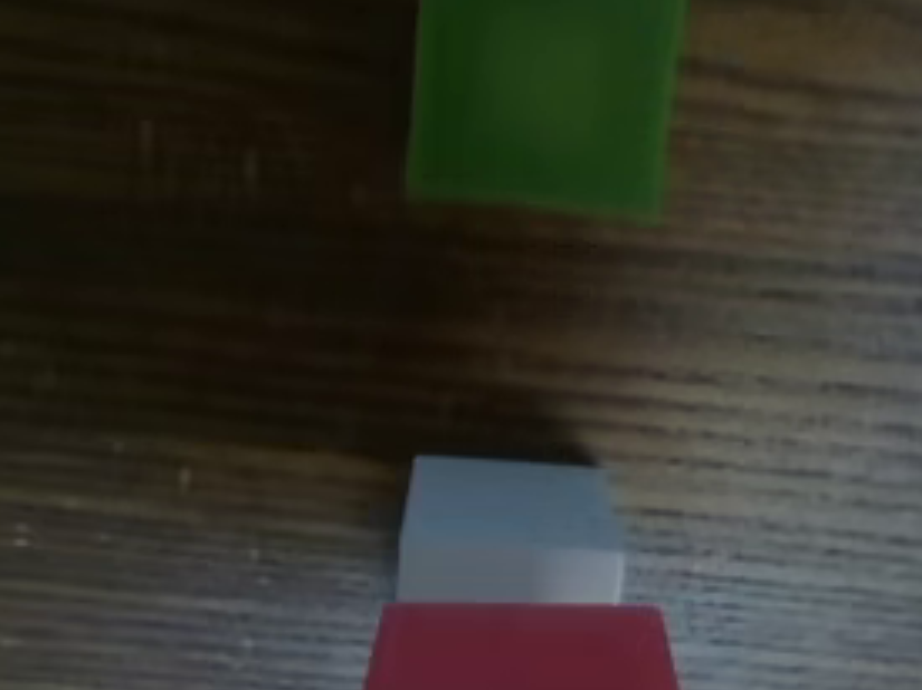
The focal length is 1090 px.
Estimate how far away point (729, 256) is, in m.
0.141
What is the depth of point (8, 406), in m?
0.145
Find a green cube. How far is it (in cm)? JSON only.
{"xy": [548, 15], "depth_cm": 10.6}
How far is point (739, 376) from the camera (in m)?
0.146
